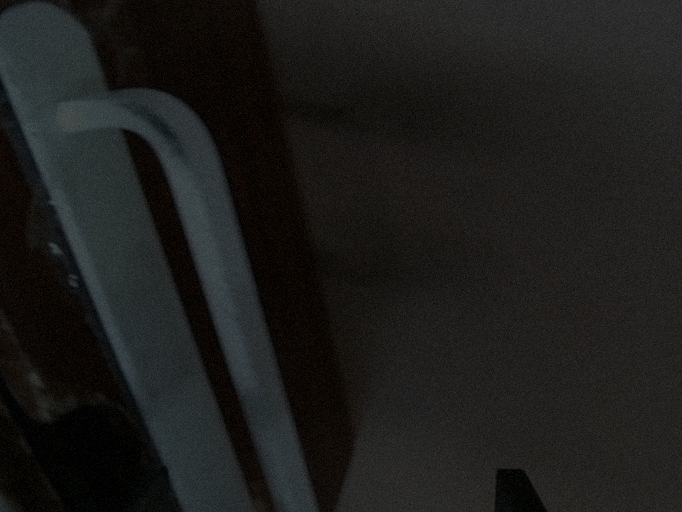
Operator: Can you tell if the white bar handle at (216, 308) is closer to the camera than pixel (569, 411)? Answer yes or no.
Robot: Yes
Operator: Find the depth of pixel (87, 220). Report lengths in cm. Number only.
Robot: 14.1
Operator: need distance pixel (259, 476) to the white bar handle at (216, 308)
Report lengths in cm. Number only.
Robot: 9.1
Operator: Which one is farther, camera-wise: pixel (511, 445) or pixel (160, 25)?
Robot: pixel (511, 445)
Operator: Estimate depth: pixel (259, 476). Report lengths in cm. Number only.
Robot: 20.8
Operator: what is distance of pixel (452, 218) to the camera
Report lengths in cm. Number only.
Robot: 29.7
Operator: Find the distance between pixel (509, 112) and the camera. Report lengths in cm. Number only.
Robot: 26.3
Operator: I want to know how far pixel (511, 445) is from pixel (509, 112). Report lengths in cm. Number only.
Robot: 22.1
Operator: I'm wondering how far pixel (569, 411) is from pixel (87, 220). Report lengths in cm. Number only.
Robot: 30.2
